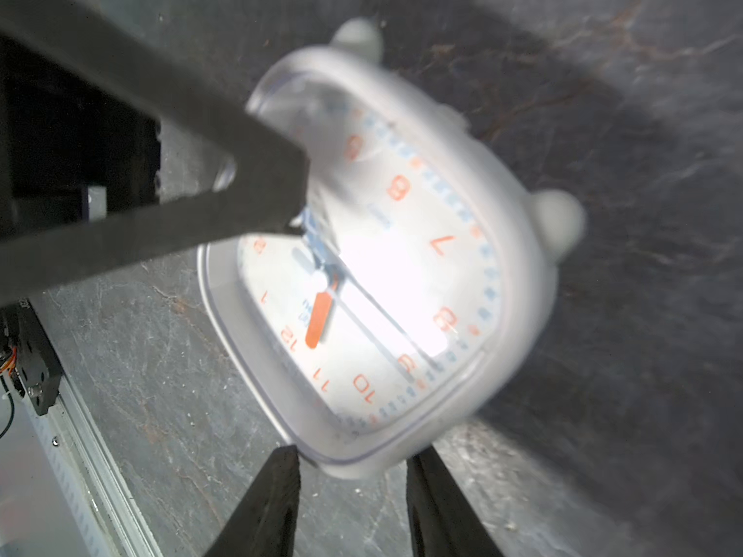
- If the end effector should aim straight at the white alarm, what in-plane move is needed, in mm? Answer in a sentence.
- In its own frame, the gripper should go toward the white alarm by 7 mm right and 40 mm up.
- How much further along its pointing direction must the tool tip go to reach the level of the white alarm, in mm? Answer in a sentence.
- Along where the gripper points, the separation between its tips and the white alarm is 13 mm.
